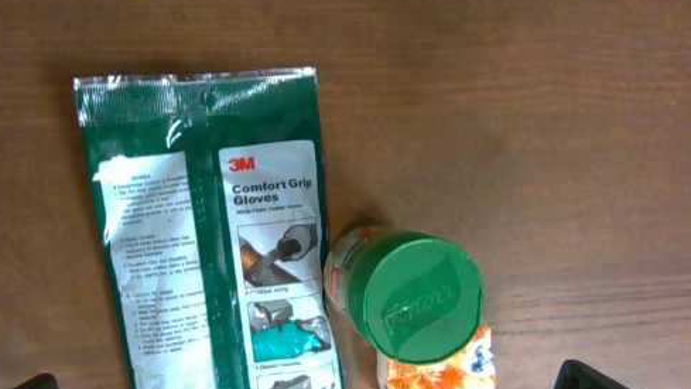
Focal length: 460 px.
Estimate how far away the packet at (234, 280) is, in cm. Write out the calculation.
Real size ≈ 12.4 cm
Edge pixels: (115, 292), (320, 272)
Size in pixels = √((320 - 115)² + (292 - 272)²) = 206 px
Distance from the camera = focal length × real size / size in pixels = 460 × 12.4 / 206 = 27.7 cm
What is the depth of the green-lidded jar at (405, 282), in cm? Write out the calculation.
Real size ≈ 6.3 cm
Edge pixels: (393, 358), (413, 232)
Size in pixels = √((413 - 393)² + (358 - 232)²) = 128 px
Distance from the camera = focal length × real size / size in pixels = 460 × 6.3 / 128 = 22.6 cm
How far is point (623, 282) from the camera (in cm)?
34.5
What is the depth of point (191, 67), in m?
0.278
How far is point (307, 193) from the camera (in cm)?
28.8
